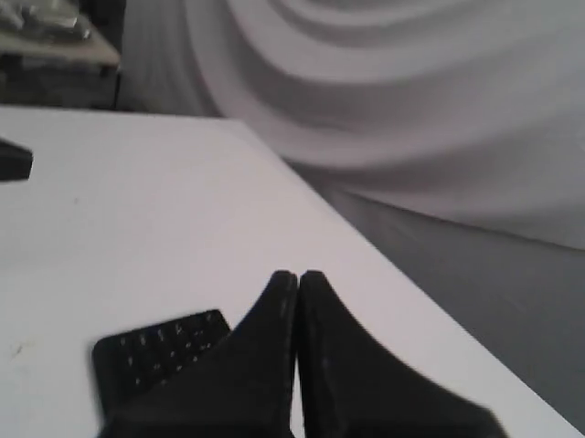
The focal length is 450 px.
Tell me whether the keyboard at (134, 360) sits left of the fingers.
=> yep
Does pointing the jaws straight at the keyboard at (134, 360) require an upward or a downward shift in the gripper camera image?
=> down
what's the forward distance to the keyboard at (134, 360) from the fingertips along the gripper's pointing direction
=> 10.4 inches
